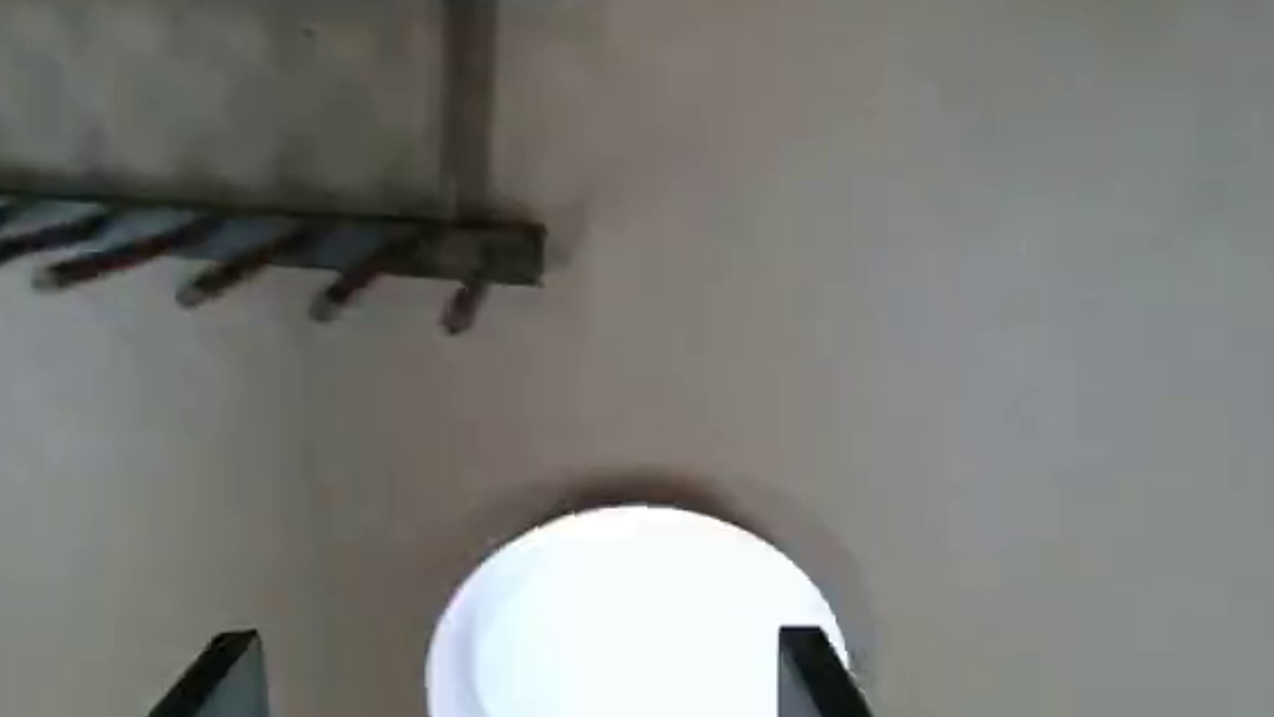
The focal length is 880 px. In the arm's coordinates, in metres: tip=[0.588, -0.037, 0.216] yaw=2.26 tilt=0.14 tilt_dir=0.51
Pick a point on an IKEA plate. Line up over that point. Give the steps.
IKEA plate: pixel (621, 677)
Where the gripper would land: (571, 332)
Gap right in the image ≈ 0.021 m
Gap up in the image ≈ -0.165 m
Image right, in the arm's axes = (cos(yaw), sin(yaw)) = (cos(2.26), sin(2.26)) = (-0.636, 0.772)
Image up, in the arm's axes = (-sin(yaw), cos(yaw)) = (-0.772, -0.636)
Move = gap right × image right + gap up × image up = 0.021 × (-0.636, 0.772) + (-0.165) × (-0.772, -0.636) = (0.114, 0.121) m
Goal = tip + move = (0.588, -0.037) + (0.114, 0.121) = (0.702, 0.084) m
Distance to move = √(0.114² + 0.121²) = 0.166 m
Lined up before moving (within 0.02 m)? 0.166 ≥ 0.02, so no
